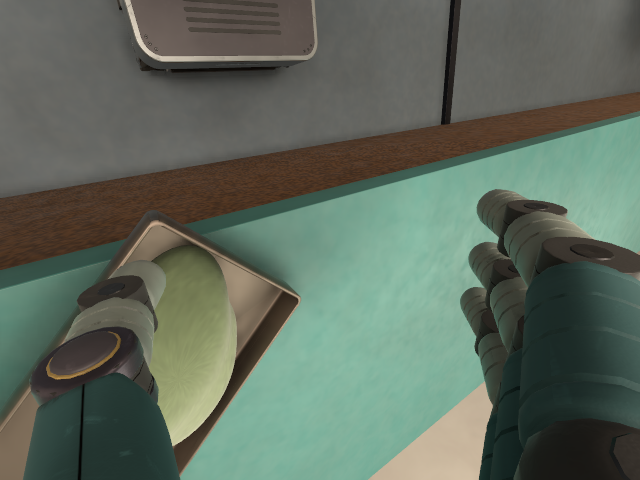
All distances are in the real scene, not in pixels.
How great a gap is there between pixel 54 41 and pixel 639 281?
128.5cm

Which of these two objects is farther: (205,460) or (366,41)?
(366,41)

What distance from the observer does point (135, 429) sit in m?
0.09

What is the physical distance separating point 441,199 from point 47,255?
0.68m

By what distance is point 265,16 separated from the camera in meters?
0.86

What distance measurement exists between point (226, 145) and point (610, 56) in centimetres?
360.2

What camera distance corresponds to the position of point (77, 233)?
1.699 feet

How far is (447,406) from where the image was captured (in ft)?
3.10

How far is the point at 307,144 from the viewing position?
4.459 ft

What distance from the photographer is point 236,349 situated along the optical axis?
0.44 m

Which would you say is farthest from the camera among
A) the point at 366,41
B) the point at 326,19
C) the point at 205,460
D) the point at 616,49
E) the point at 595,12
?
the point at 616,49

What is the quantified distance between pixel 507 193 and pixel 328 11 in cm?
140.1

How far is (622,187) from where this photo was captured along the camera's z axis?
119.2 cm

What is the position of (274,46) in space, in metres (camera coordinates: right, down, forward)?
(-0.139, -0.593, 0.896)

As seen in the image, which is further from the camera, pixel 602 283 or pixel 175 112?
pixel 175 112

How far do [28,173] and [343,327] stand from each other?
1069 mm

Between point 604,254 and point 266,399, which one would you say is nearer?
point 604,254

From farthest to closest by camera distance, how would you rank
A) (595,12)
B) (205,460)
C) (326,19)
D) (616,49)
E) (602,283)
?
(616,49)
(595,12)
(326,19)
(205,460)
(602,283)

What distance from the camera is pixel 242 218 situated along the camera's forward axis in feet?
1.33

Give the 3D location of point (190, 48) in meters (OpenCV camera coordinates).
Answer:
(-0.349, -0.516, 0.788)

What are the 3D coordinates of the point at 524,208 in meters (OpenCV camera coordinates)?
(0.103, -0.016, 0.147)

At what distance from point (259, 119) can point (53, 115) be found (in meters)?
0.66

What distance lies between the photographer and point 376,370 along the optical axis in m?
0.66
